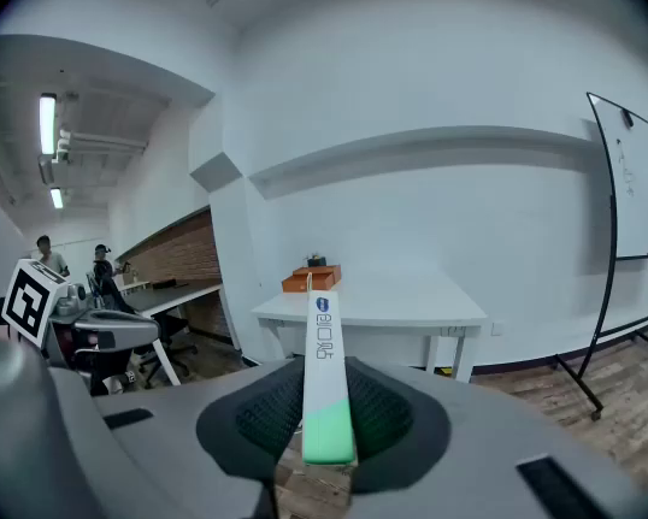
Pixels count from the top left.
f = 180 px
Q1. What's the distance from my viewpoint to the spot at [202, 289]?
A1. It's 1.47 m away.

Q2. From this vantage point, how far off is the bandage box at [324, 373]?
A2. Approximately 0.09 m.

Q3. How far into the scene is the spot at [459, 183], counting from the camera?
A3. It's 0.84 m away.

Q4. More than 1 m between the camera and the spot at [174, 202]?
A4. yes

Q5. does the spot at [216, 357] exceed 0.77 m in distance from the camera
A5. yes

Q6. does the spot at [189, 302] exceed 1 m in distance from the camera
A6. yes

Q7. Work out how far the spot at [340, 283] is from the camera's viewpoint.
A7. I'd say 0.97 m.

